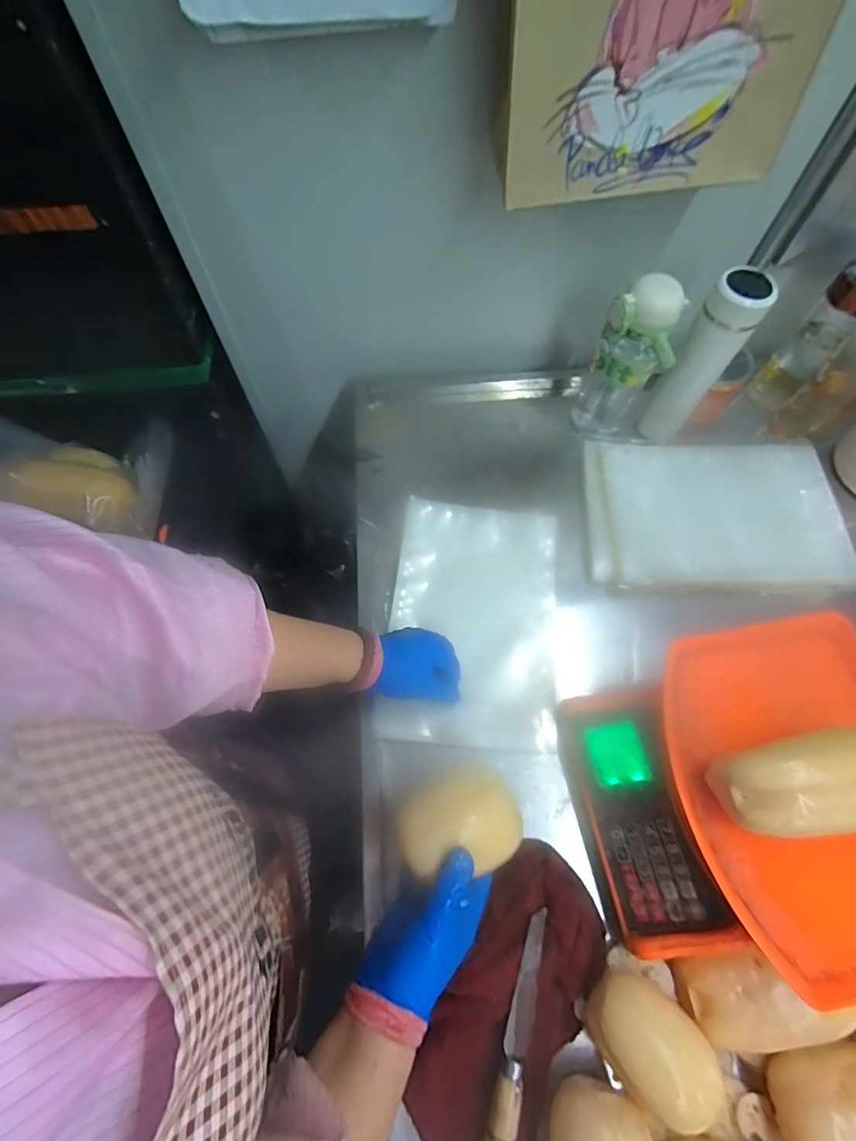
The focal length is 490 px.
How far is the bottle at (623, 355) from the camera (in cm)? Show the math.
Opposite edges: (665, 274), (603, 438)
Real span ≈ 23.1 cm
Apparent span = √((665 − 603)² + (438 − 274)²) = 175 px
Distance = focal length × real span ÷ apparent span = 490 × 23.1 ÷ 175 = 64.7 cm
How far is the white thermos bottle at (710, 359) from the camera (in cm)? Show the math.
Opposite edges: (761, 270), (642, 438)
Real span ≈ 26.7 cm
Apparent span = √((761 − 642)² + (438 − 270)²) = 206 px
Distance = focal length × real span ÷ apparent span = 490 × 26.7 ÷ 206 = 63.5 cm
